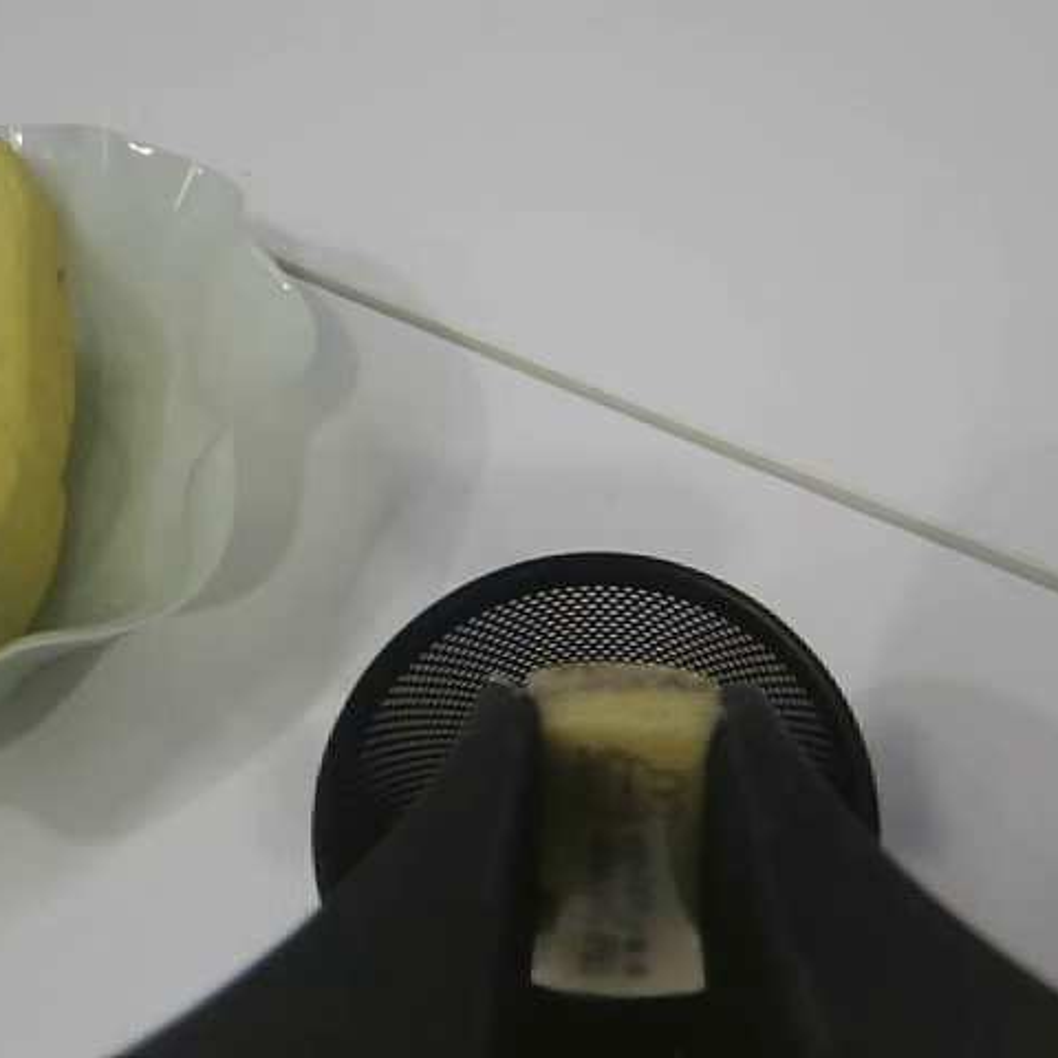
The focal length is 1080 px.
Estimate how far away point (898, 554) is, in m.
0.31
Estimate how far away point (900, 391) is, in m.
0.35
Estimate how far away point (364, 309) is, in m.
0.37
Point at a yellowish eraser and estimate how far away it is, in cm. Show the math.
Pixel: (622, 827)
Edge pixels: (622, 664), (622, 997)
Span in pixels = 997 - 664 = 333 px
True span: about 3.3 cm
Distance = focal length * true span / span in pixels = 1080 * 3.3 / 333 = 10.7 cm
